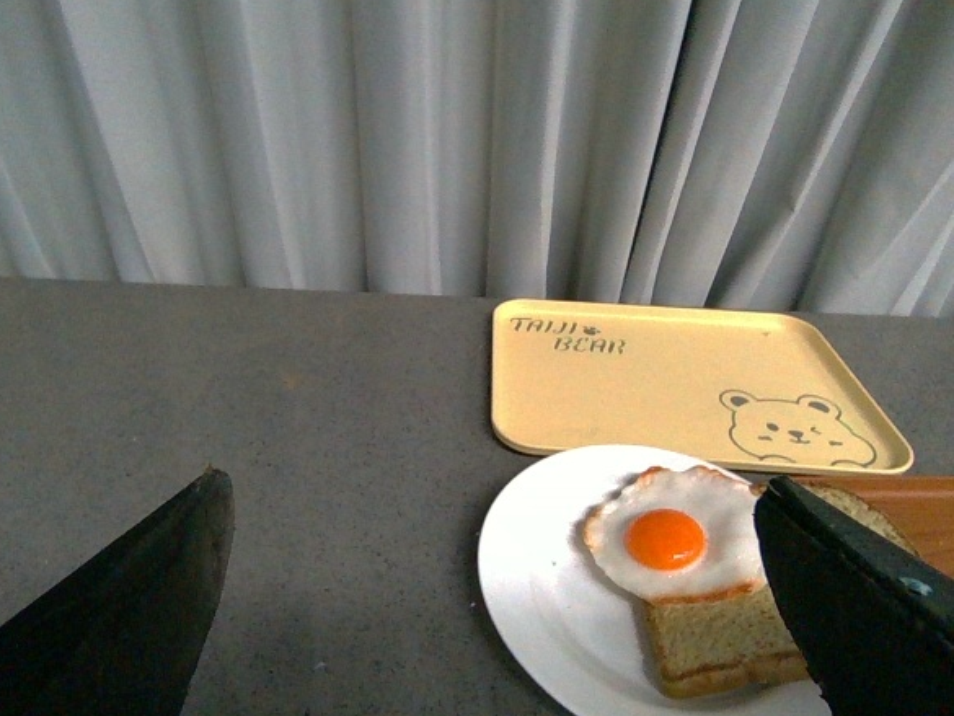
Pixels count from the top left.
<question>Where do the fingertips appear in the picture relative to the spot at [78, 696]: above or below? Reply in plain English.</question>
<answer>The fingertips appear above the spot at [78, 696] in the picture.</answer>
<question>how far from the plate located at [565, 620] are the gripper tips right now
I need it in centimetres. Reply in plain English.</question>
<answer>It's 28.8 centimetres.</answer>
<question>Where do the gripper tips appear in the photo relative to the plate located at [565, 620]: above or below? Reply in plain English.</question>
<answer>The gripper tips appear above the plate located at [565, 620] in the photo.</answer>
